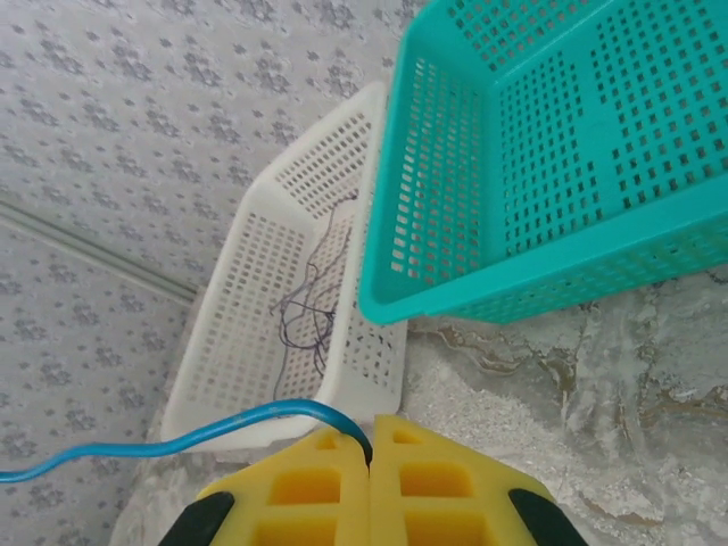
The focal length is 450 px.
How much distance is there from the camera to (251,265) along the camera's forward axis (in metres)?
0.55

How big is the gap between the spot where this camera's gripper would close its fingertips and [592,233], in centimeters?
13.6

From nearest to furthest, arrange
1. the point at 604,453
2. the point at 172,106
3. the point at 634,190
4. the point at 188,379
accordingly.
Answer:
the point at 604,453 → the point at 634,190 → the point at 188,379 → the point at 172,106

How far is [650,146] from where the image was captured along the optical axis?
294 millimetres

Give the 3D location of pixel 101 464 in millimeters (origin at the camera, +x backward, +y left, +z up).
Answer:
(-742, 445, -323)

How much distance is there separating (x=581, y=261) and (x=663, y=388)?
110mm

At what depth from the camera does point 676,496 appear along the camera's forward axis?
0.21 m

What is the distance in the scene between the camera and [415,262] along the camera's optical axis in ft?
1.06

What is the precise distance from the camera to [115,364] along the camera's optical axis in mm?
814

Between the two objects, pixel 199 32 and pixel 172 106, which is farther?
pixel 172 106

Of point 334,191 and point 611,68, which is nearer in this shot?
point 611,68

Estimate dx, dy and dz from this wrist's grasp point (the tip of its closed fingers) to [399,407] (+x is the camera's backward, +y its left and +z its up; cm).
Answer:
(-26.8, -2.7, -7.4)

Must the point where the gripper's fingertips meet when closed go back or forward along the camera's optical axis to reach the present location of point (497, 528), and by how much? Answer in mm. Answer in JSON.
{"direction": "back", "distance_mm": 39}

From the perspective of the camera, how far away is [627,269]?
222 mm

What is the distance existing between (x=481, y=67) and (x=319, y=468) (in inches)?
18.48

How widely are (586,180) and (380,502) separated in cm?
32.2

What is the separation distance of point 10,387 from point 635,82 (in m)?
0.90

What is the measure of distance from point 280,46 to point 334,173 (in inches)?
6.13

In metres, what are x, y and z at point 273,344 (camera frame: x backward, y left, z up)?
(-0.519, 0.107, -0.082)

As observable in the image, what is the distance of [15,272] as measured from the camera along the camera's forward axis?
0.76m

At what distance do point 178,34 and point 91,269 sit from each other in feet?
1.75

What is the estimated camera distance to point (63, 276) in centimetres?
80.6

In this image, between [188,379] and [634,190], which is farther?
[188,379]

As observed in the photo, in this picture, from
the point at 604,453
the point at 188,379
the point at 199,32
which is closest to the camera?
the point at 604,453

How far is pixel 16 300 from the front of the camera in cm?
74.2

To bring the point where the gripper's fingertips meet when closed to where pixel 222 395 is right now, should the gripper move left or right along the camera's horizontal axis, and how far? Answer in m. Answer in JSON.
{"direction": "left", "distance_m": 0.152}

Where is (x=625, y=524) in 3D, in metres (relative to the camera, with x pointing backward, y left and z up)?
(-0.219, -0.129, -0.125)
